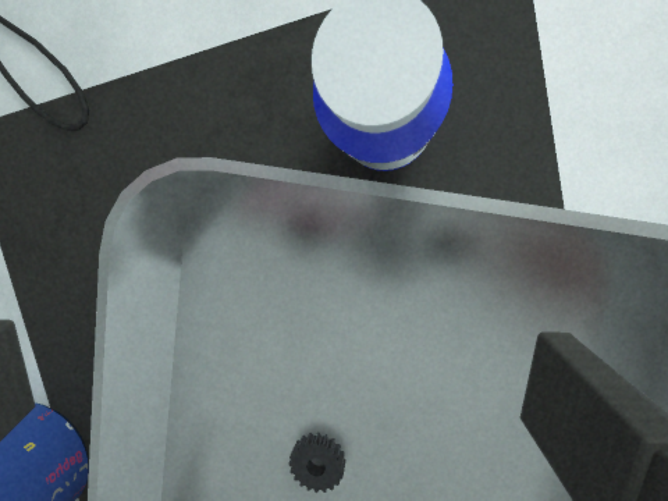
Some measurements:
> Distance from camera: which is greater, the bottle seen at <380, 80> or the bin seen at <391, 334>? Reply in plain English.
The bin is the more distant one.
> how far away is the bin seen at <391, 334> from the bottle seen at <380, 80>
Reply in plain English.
I'd say 5.5 inches.
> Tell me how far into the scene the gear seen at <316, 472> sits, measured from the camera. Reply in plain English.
Looks like 8.5 inches.
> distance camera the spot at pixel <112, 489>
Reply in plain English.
Roughly 7.4 inches.
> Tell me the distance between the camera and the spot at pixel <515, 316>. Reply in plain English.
Roughly 7.6 inches.
